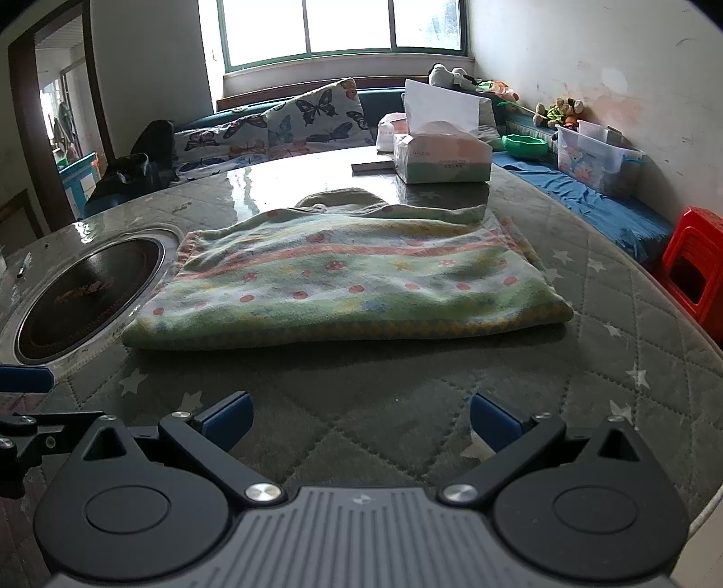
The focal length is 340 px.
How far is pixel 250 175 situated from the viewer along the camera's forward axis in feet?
1.742

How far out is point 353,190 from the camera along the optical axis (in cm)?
35.6

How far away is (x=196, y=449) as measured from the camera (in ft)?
0.221

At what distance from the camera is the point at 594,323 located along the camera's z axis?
205 mm

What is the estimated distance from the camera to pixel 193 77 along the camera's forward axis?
153.1cm

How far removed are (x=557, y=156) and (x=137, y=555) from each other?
199.7 centimetres

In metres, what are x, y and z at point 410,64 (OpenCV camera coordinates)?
(0.395, -2.108, 2.250)

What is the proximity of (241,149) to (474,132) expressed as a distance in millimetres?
1677

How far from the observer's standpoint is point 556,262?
0.880 feet

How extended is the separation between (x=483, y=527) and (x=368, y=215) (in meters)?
0.294

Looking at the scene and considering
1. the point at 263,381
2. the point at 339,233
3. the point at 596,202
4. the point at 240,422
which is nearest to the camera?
the point at 240,422

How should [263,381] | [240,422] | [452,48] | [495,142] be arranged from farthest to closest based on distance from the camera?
[452,48] → [495,142] → [263,381] → [240,422]

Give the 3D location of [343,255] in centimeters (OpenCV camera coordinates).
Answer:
(-1.5, -4.2, 24.3)

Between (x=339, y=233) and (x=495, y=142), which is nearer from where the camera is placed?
(x=339, y=233)

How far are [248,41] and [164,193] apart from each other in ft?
8.188

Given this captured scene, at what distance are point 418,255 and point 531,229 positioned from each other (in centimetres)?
16.0

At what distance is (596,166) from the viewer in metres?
1.185

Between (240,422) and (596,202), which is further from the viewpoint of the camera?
(596,202)

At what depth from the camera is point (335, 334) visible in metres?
0.200

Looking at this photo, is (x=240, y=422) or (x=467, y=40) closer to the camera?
(x=240, y=422)

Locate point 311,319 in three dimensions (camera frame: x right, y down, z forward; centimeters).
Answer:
(-3.2, 0.3, 19.9)

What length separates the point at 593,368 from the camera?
176 mm

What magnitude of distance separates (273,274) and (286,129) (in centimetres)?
180.3
